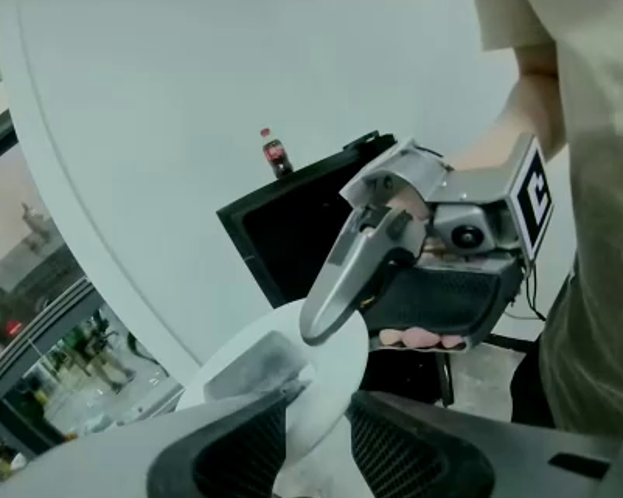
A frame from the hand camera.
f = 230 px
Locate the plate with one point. column 322, row 397
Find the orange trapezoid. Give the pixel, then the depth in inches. I don't see the orange trapezoid anywhere in the frame.
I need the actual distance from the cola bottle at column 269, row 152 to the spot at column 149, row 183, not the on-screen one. 14.4 inches
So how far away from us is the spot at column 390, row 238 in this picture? 5.9 inches
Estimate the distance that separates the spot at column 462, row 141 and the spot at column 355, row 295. 29.0 inches
